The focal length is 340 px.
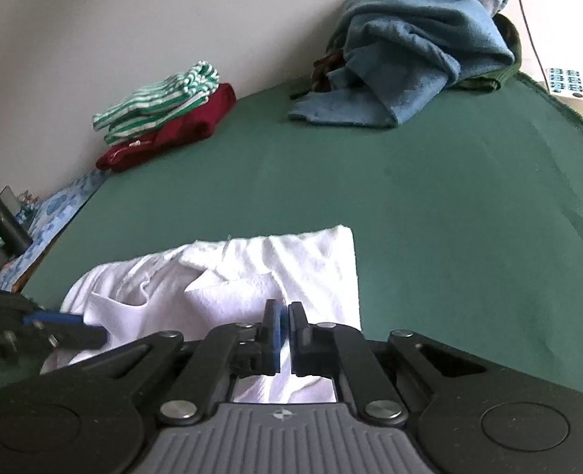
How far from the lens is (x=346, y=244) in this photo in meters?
0.206

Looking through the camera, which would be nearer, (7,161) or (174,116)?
(174,116)

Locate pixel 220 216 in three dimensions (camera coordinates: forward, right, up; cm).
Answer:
(36.1, -7.5, 2.1)

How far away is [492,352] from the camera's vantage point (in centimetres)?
15.3

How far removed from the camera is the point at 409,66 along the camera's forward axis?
39.0 centimetres

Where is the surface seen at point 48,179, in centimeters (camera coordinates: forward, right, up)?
(91.2, -78.7, 17.8)

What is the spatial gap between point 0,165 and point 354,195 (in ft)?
4.144

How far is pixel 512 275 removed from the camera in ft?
0.592

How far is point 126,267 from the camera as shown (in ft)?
0.849

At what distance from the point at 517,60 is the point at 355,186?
0.318 metres

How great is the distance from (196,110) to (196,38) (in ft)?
0.696

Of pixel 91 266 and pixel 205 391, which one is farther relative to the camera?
pixel 91 266

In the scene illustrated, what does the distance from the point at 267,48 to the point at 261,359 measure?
0.689m

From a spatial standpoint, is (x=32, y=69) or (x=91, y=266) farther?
(x=32, y=69)

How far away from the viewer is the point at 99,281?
0.855 ft

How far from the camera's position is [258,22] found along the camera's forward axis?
1.973 feet

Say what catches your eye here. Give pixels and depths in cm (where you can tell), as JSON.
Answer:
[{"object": "white garment", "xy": [265, 265]}, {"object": "folded maroon garment", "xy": [172, 129], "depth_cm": 56.7}]

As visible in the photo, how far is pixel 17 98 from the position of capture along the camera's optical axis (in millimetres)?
728
